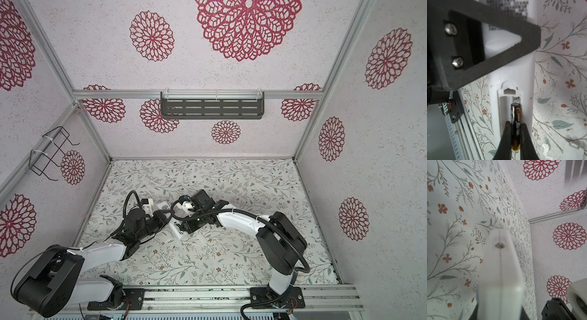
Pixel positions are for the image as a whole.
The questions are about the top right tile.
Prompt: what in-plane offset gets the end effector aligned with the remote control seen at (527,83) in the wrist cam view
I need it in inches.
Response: right by 0.5 and up by 1.8

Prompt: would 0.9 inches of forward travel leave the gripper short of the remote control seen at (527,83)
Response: no

